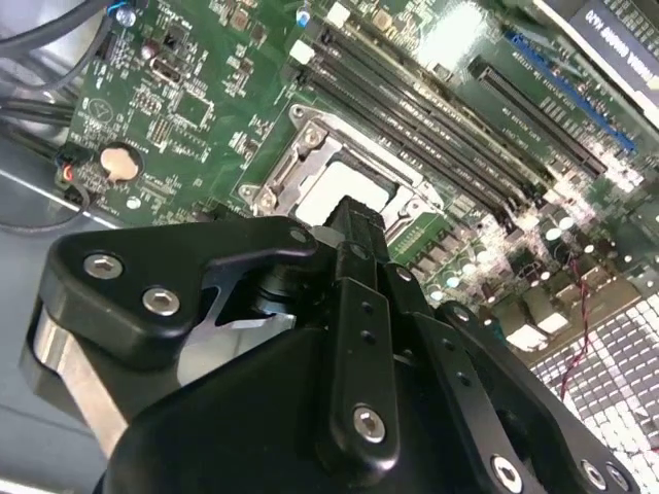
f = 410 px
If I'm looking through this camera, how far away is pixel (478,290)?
28.0 cm.

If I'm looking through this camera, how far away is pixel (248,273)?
10.6 cm.

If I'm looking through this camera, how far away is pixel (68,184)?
24.0 cm.

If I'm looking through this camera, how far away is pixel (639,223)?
23.2 cm.

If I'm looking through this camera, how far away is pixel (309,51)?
17.6 cm.

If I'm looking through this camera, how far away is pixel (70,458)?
15.4 cm.

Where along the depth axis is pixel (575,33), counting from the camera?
12.1 cm.

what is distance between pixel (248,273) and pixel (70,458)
11.8 cm.

